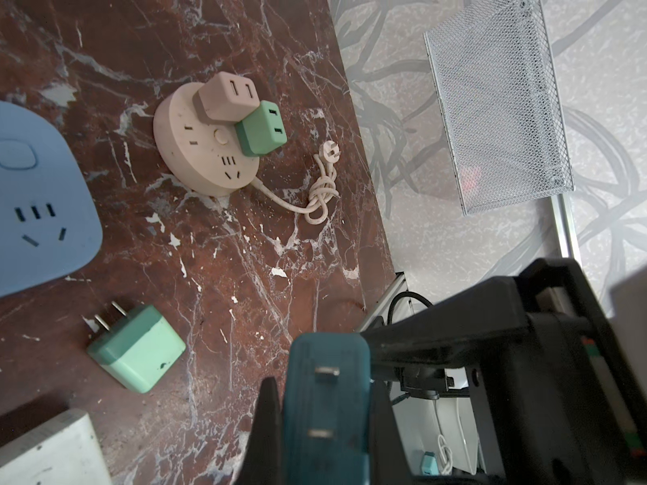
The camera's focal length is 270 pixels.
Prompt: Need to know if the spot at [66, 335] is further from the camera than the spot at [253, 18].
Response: No

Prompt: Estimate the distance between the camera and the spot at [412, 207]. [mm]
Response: 697

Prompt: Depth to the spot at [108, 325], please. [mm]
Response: 205

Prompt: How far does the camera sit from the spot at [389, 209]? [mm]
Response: 729

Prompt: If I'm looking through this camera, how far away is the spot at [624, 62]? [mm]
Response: 451

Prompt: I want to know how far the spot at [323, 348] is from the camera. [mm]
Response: 89

